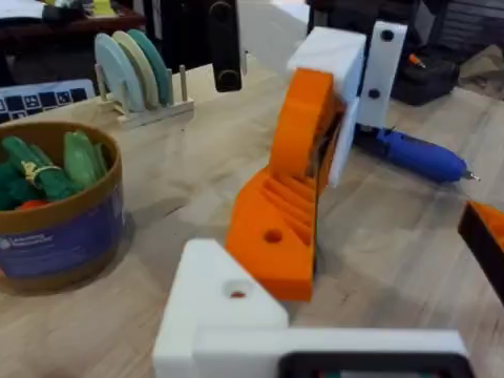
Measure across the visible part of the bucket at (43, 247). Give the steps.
Physical size ≈ 15.5 cm
Edges: (38, 123), (38, 291)
Apparent size = 291 - 123 = 168 px
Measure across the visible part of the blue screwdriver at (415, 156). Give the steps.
Physical size ≈ 4.2 cm
Edges: (411, 169), (422, 141)
Apparent size = √((422 - 411)² + (169 - 141)²) = 30 px
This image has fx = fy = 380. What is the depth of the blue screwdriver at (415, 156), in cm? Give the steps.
Depth = focal length × physical size / apparent size = 380 × 4.2 / 30 = 53.2 cm
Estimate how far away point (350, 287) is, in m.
0.370
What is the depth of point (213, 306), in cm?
10.0
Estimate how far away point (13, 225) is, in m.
0.268
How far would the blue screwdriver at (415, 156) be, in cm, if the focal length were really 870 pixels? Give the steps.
Depth = focal length × physical size / apparent size = 870 × 4.2 / 30 = 121.8 cm
